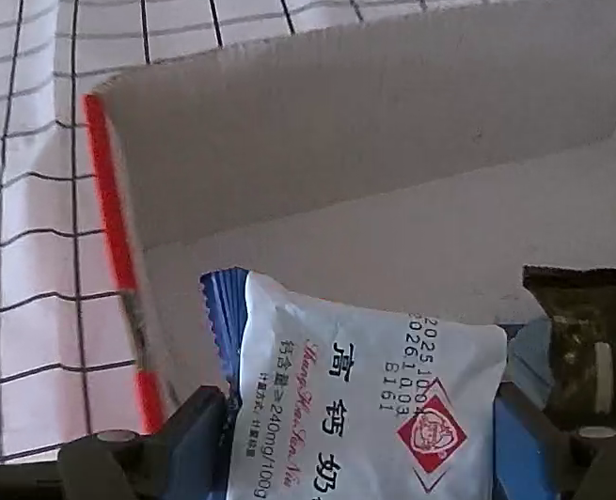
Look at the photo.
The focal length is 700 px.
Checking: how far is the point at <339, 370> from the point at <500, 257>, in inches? Approximately 8.6 in.
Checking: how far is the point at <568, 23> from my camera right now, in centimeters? Approximately 29.9 cm.
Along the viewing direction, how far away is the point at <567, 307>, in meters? Approximately 0.278 m.
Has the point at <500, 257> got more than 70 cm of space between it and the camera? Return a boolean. False
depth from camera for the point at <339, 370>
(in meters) Approximately 0.142 m.
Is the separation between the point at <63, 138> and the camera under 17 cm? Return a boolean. False
